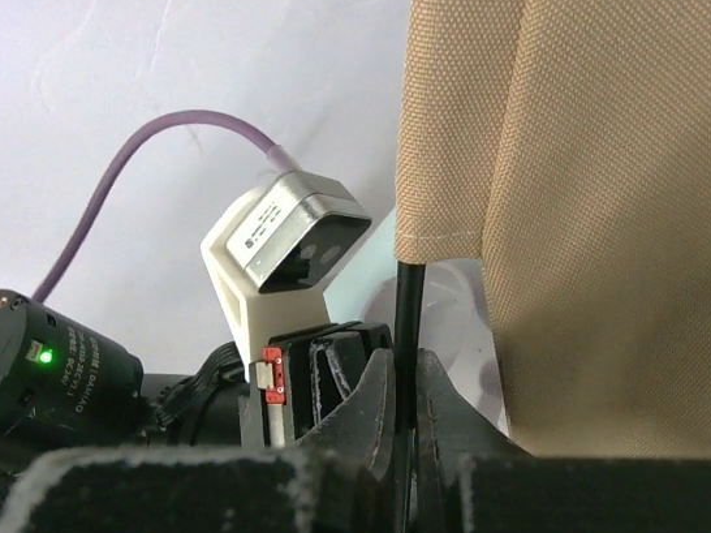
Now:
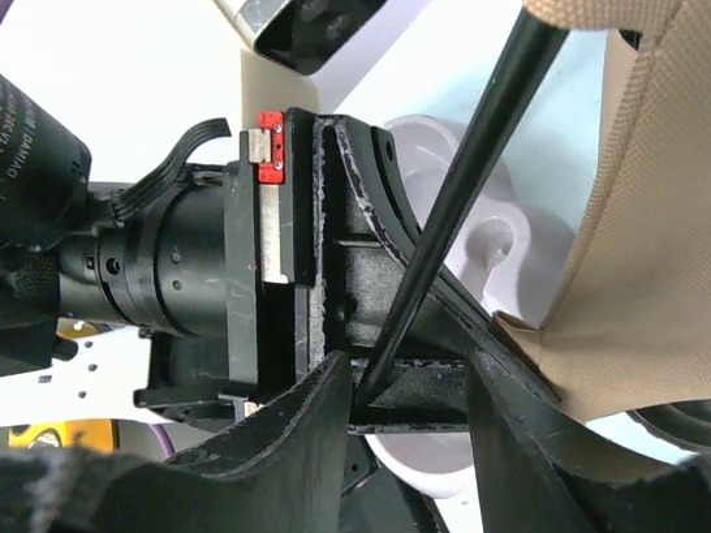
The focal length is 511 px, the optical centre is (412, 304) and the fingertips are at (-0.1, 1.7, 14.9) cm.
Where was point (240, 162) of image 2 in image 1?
[250, 387]
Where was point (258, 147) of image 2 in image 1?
[263, 377]
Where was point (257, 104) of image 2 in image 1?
[263, 335]
